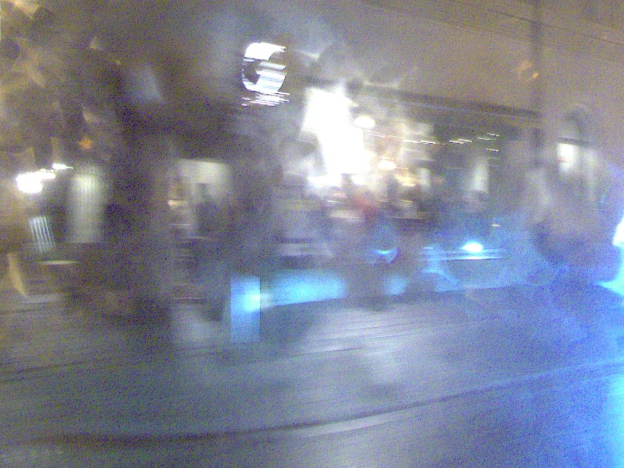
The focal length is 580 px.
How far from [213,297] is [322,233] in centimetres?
268

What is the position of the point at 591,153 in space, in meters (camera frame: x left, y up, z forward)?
(-6.19, 1.75, 13.48)

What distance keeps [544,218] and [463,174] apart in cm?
760

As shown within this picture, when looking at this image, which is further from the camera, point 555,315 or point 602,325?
point 555,315

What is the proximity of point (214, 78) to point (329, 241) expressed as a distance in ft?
9.38

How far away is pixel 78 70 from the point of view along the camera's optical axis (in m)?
8.05

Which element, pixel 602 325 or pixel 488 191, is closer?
pixel 602 325

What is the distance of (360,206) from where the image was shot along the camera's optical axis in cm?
1010

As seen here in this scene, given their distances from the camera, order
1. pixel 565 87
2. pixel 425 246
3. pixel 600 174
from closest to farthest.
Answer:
1. pixel 425 246
2. pixel 565 87
3. pixel 600 174

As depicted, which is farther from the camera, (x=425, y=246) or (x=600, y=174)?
(x=600, y=174)

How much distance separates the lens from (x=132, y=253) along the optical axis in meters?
7.93

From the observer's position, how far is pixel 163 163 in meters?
8.95

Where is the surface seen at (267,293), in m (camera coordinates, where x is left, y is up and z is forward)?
(0.66, -0.84, 8.57)

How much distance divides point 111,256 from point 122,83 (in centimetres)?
234

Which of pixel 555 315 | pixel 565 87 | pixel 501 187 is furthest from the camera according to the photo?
pixel 565 87

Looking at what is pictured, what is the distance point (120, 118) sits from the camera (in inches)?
309

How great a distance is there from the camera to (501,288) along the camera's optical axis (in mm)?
11122

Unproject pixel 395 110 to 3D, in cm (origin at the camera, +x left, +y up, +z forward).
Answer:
(-140, 202, 1002)

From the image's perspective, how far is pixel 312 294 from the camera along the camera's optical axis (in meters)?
9.12

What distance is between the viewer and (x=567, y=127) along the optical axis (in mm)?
15122

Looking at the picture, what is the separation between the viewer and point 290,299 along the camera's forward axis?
8886mm

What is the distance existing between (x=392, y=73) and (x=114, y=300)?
5.75 metres

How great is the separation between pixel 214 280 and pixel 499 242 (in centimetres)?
706
